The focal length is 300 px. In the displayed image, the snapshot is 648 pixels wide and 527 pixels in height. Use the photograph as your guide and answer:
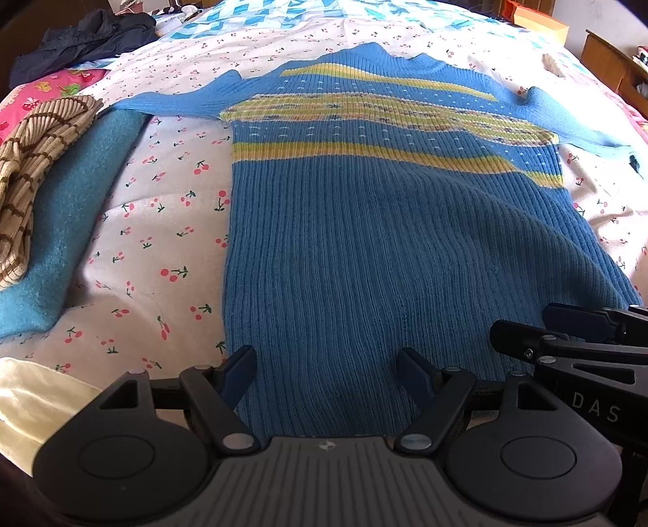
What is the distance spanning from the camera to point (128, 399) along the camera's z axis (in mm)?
75

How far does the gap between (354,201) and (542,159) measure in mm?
225

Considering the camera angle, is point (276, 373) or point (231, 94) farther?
point (231, 94)

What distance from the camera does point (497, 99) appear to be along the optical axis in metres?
0.298

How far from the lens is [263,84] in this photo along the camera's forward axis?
27.9 cm

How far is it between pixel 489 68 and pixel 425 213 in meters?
0.364

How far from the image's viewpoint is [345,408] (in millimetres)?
145

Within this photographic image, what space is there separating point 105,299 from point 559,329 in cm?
32.1

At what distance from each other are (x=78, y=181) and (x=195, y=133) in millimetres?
137

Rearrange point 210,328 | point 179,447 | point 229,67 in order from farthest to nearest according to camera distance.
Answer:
1. point 229,67
2. point 210,328
3. point 179,447

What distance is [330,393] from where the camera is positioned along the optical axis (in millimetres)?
148

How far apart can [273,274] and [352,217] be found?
0.204ft

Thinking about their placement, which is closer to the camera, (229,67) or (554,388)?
(554,388)

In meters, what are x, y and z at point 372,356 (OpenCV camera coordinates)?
(0.024, 0.040, 0.154)

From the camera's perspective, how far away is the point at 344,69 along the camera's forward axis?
29.9 centimetres

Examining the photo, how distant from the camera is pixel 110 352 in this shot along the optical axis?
0.467 ft

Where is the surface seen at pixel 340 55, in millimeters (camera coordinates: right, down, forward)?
(17, -286, 307)

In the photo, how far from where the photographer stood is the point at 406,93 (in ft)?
0.954

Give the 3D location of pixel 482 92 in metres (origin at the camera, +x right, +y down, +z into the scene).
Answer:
(0.206, -0.250, 0.305)

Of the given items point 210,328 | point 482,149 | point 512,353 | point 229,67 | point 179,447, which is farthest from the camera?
point 229,67

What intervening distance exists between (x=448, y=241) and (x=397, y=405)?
104 mm

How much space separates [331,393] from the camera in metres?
0.148

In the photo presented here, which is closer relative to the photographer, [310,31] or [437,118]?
[437,118]
